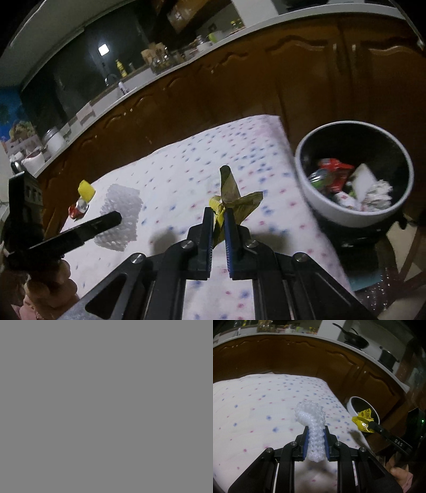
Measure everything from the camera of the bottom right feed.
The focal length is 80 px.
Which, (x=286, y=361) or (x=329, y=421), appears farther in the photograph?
(x=286, y=361)

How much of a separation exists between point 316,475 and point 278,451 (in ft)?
0.42

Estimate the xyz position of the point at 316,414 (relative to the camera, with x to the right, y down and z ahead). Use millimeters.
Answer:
(1, 10, 110)

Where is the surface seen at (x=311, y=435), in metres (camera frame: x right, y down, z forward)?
(-0.006, 0.034, 0.098)

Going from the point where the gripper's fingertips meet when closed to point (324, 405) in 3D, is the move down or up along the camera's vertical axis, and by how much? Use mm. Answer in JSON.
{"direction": "up", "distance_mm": 43}

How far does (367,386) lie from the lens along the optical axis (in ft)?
1.96

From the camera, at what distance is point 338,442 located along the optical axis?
0.255 ft

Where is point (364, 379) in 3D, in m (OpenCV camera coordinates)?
(0.423, -0.242, 0.586)

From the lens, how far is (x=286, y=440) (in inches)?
6.87

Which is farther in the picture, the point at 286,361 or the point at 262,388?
the point at 286,361

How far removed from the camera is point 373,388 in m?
0.57

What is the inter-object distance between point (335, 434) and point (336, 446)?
0.547 feet

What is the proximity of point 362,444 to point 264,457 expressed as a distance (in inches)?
11.00

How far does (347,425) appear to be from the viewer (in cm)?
26.6

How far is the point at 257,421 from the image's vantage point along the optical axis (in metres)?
0.18

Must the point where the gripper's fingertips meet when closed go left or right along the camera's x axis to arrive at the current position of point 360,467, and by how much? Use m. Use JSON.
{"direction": "right", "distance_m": 0.037}

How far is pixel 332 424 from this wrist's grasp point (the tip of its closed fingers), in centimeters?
13.5

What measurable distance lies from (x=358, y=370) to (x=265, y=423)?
28.81 inches

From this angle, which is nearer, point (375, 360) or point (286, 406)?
point (286, 406)

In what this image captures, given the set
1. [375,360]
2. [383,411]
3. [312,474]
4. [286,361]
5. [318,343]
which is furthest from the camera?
[286,361]

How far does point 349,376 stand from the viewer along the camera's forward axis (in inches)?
25.86

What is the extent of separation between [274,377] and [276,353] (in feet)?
3.56

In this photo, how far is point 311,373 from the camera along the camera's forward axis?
0.86 m

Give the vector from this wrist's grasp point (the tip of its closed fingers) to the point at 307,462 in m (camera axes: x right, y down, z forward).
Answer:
(-0.017, 0.085, 0.021)

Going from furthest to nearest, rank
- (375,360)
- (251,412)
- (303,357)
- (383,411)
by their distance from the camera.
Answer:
(303,357), (383,411), (375,360), (251,412)

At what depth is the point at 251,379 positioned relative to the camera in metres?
0.28

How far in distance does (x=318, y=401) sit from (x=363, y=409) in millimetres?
307
